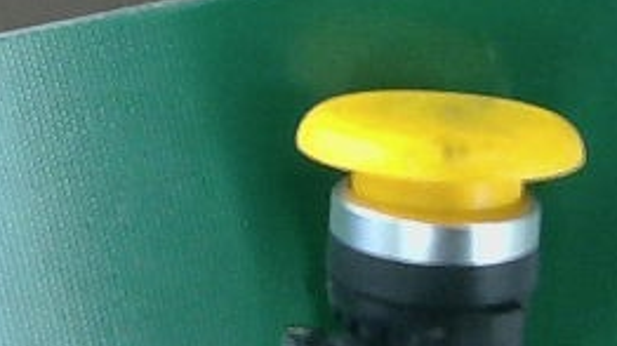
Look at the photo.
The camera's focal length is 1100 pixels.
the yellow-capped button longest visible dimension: 1.6 inches
